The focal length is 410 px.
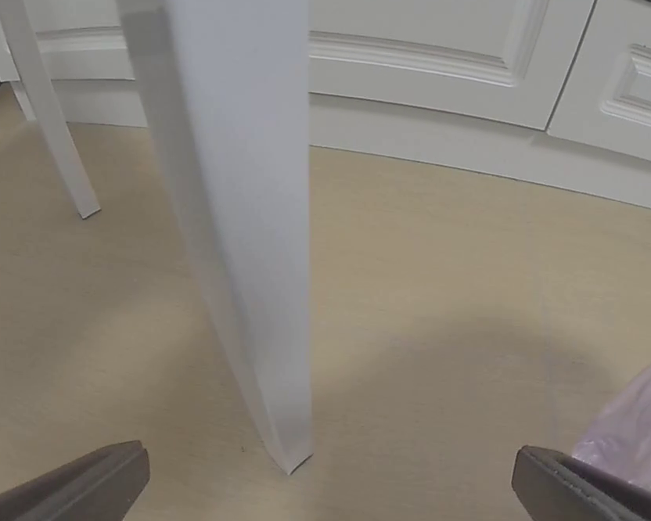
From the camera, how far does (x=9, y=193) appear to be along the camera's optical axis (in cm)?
46.8

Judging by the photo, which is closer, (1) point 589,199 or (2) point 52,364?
(2) point 52,364

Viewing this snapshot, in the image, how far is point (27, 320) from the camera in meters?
0.352

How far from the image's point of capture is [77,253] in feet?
1.340

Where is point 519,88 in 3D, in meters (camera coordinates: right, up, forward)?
(0.215, 0.189, 0.401)

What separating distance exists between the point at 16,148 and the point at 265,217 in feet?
2.216

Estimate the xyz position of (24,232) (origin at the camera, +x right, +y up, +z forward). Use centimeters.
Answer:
(-36.8, 3.3, 42.5)

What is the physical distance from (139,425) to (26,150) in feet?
1.630

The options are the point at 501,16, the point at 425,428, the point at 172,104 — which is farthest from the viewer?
the point at 501,16

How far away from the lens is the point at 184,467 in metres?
0.279

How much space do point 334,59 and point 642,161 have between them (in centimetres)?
40.8

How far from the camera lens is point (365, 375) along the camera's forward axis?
33.6cm

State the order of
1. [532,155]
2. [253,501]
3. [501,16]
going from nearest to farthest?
[253,501]
[501,16]
[532,155]

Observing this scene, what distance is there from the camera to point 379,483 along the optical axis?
0.916 ft

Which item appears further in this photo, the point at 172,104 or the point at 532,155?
the point at 532,155

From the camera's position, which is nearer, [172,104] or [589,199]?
[172,104]

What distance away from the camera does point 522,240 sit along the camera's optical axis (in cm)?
44.0

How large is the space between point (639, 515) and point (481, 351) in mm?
315

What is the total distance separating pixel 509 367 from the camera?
1.124 ft

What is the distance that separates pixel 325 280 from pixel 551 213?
0.304 meters

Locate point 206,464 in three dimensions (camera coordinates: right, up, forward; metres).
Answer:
(-0.090, -0.155, 0.282)

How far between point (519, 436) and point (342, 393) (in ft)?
0.506

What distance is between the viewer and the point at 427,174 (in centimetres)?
50.7
